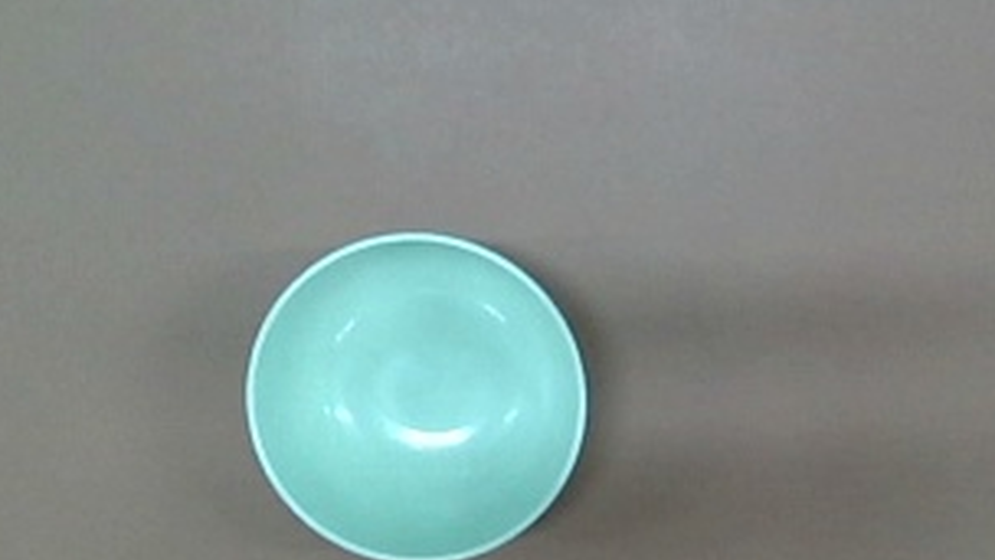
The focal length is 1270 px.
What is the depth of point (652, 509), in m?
0.56
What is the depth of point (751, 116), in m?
0.54
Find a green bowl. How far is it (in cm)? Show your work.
Location: (414, 368)
Edge pixels: (247, 397), (584, 397)
Size in the image = 584 − 247 = 337 px
True size ≈ 13.7 cm
Distance from the camera = focal length × true size / size in the image = 1270 × 13.7 / 337 = 51.6 cm
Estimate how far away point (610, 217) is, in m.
0.54
